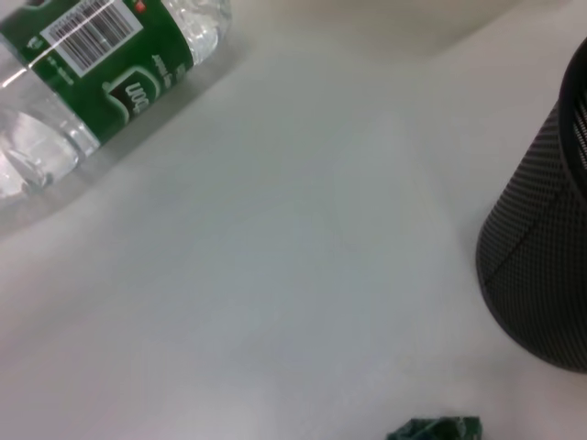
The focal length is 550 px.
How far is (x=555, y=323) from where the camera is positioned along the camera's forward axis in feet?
0.56

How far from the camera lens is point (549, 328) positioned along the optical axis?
178 millimetres

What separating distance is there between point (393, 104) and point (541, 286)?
4.67 inches

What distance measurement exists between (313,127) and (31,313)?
0.470 ft

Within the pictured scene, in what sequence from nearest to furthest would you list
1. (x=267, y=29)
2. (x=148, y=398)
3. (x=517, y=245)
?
(x=517, y=245), (x=148, y=398), (x=267, y=29)

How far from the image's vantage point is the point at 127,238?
0.787 feet

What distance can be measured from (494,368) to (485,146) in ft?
0.31

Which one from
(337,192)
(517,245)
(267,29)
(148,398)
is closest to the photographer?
(517,245)

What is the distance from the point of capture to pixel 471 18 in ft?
0.87

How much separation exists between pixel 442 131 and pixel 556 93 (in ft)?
0.17

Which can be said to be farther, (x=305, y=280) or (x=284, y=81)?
(x=284, y=81)

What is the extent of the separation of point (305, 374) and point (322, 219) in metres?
0.06

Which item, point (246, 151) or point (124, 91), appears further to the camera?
point (246, 151)

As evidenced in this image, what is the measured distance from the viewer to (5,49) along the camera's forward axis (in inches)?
8.17

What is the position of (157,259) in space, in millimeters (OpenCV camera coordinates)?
(-60, 16, 235)

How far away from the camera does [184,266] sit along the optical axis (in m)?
0.23

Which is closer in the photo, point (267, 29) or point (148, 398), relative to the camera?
point (148, 398)

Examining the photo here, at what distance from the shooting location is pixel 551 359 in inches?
7.93

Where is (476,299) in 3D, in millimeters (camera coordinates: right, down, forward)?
(69, 30, 217)

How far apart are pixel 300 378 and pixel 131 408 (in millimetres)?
65

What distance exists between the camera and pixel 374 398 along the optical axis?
0.678 ft

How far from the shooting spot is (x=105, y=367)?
0.722 ft

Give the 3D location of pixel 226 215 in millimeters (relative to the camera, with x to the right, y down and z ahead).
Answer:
(-32, -2, 240)
